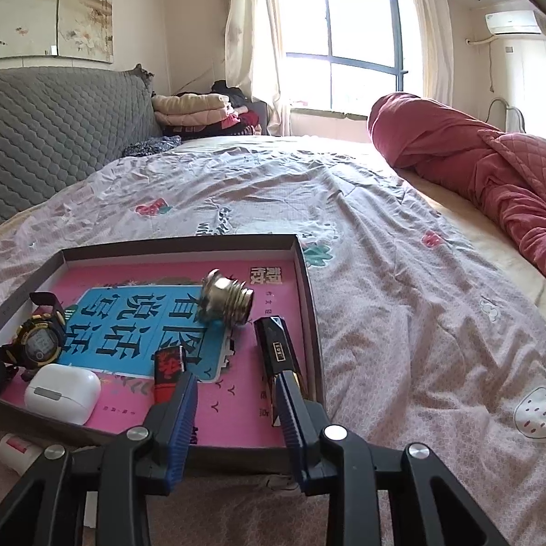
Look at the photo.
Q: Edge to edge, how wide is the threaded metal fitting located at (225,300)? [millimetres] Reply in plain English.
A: The physical width of the threaded metal fitting located at (225,300) comes out to 39 mm.
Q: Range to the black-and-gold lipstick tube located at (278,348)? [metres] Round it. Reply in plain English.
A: Measured from the camera, the black-and-gold lipstick tube located at (278,348) is 0.17 m away.
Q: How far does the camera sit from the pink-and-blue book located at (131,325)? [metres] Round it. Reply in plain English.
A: The pink-and-blue book located at (131,325) is at a depth of 0.23 m.
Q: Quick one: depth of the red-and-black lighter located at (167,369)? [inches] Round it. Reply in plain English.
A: From the viewpoint of this photo, the red-and-black lighter located at (167,369) is 7 in away.
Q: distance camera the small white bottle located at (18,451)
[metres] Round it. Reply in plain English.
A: Along the camera's viewing axis, the small white bottle located at (18,451) is 0.12 m out.
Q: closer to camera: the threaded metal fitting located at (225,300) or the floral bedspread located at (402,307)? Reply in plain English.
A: Out of the threaded metal fitting located at (225,300) and the floral bedspread located at (402,307), closest to the camera is the threaded metal fitting.
